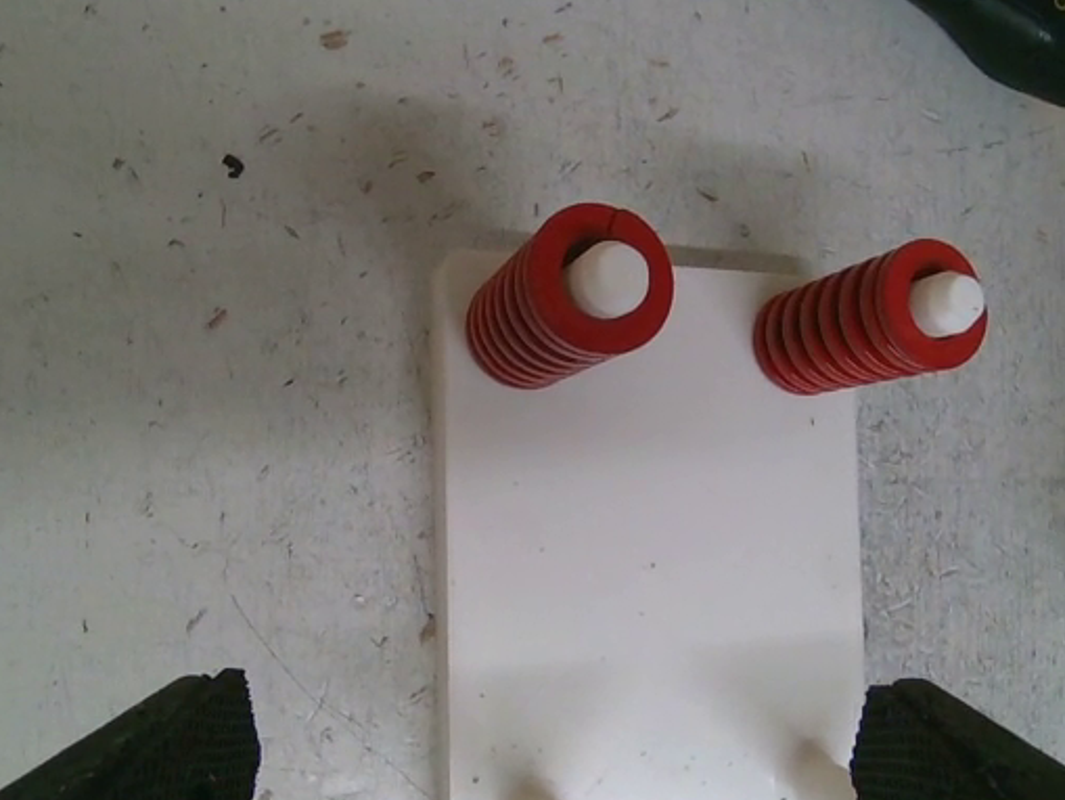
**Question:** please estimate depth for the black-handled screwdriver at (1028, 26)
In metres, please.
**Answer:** 0.254 metres.

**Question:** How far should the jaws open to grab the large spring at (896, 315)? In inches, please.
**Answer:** 1.1 inches.

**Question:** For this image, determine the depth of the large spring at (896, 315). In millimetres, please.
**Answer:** 178 millimetres.

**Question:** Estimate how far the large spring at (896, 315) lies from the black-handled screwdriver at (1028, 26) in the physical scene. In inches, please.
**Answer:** 5.8 inches.

